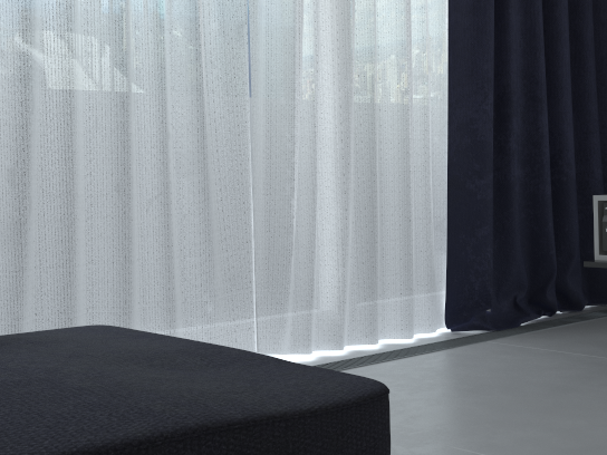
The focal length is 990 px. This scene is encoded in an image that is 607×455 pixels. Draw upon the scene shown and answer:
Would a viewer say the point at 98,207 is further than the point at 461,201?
No

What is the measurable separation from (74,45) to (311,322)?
45.0 inches

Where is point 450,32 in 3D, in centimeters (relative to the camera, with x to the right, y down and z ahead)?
(53, -70, 353)

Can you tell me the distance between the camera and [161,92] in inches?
108

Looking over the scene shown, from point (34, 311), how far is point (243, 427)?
1527mm

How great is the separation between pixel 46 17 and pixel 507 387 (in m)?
1.56

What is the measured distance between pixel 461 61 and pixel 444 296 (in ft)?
2.83

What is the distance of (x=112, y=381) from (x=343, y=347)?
1.97 m

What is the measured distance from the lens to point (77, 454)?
3.36ft

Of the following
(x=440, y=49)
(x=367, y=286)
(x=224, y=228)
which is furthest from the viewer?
(x=440, y=49)

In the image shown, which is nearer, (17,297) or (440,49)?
(17,297)

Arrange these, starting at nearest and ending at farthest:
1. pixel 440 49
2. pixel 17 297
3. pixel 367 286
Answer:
pixel 17 297 < pixel 367 286 < pixel 440 49

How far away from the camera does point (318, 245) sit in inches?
126

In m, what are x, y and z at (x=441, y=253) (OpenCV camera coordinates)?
(0.50, 0.09, 3.60)

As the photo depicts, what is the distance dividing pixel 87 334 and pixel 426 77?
6.59 ft

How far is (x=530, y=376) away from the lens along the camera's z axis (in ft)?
9.15

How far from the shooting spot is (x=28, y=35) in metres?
2.46

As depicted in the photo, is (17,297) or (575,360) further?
(575,360)

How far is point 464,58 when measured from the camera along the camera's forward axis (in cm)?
359

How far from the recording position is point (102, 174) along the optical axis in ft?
8.73

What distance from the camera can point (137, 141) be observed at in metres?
2.75

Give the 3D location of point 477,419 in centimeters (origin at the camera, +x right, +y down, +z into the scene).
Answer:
(40, 45, 232)

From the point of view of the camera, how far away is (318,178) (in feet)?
10.5
